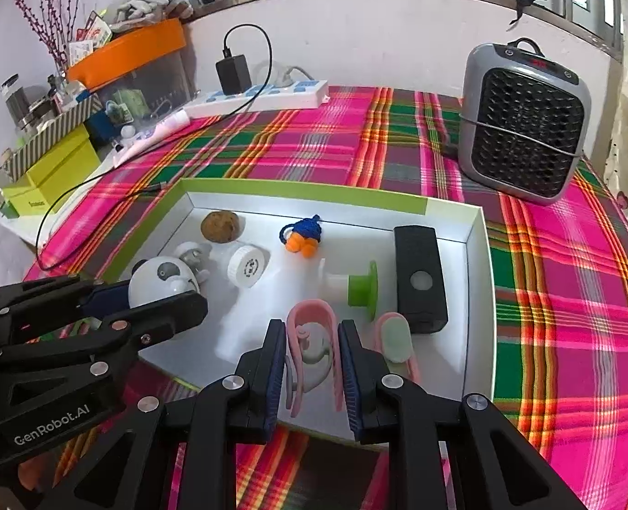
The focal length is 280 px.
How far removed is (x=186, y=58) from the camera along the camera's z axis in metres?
0.489

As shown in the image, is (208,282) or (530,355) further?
(208,282)

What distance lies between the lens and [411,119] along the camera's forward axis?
32.1cm

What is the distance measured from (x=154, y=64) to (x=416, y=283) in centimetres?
60.2

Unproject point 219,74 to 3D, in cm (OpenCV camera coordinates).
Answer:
(-15.3, -29.6, 37.3)

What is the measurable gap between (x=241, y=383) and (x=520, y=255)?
20.3cm

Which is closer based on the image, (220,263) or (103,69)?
(220,263)

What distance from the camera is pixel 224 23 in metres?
0.414

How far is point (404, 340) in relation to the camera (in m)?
0.122

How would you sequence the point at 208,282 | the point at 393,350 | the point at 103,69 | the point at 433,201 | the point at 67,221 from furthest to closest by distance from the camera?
the point at 103,69 > the point at 67,221 > the point at 208,282 > the point at 433,201 > the point at 393,350

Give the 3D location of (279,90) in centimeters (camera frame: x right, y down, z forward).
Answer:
(-5.2, -25.2, 37.6)

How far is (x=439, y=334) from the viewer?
0.470 feet

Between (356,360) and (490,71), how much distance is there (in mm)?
215

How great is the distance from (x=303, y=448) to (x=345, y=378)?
2.38 inches

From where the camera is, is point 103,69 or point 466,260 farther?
point 103,69

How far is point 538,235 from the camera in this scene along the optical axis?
0.580 ft

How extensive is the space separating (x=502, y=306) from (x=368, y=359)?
0.380 ft

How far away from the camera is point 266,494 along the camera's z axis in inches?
3.92

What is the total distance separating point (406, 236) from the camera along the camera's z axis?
0.534 feet

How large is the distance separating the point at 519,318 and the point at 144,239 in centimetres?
27.3

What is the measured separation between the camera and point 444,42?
1.138ft

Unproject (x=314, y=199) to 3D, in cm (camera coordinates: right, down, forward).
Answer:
(0.1, -3.9, 19.6)

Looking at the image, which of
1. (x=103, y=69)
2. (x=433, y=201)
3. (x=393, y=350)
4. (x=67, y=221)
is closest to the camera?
(x=393, y=350)
